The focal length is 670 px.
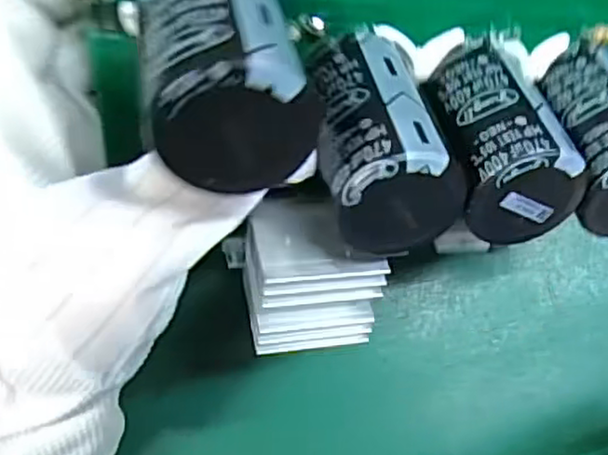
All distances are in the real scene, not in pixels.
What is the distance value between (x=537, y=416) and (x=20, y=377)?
7.67 inches

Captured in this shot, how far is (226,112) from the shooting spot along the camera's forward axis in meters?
0.14

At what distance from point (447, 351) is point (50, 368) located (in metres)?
0.15

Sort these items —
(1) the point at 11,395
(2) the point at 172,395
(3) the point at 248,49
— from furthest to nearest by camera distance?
(2) the point at 172,395
(1) the point at 11,395
(3) the point at 248,49

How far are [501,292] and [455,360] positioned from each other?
1.38 inches

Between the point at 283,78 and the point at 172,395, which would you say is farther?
the point at 172,395

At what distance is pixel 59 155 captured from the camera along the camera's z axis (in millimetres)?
178

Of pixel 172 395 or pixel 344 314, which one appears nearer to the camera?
pixel 344 314

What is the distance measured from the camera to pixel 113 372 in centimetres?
18.6

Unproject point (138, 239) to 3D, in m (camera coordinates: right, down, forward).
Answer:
(-0.039, 0.003, 0.169)

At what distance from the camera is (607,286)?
0.27 metres

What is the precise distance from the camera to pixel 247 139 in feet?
0.48

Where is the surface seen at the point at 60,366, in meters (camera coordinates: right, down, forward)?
(-0.060, 0.035, 0.178)

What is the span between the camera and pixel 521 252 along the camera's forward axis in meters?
0.28

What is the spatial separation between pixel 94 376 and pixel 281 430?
0.10m

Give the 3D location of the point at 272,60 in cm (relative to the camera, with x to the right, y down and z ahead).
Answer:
(-0.5, -3.2, 13.6)

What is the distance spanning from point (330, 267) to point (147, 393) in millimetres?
107

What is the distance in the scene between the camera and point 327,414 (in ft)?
0.87

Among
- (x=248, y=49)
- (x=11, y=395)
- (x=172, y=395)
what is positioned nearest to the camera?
(x=248, y=49)

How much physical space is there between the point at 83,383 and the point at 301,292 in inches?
2.39

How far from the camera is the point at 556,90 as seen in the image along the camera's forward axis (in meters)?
0.20

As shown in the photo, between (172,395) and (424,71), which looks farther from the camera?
(172,395)

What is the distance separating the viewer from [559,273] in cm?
27.7
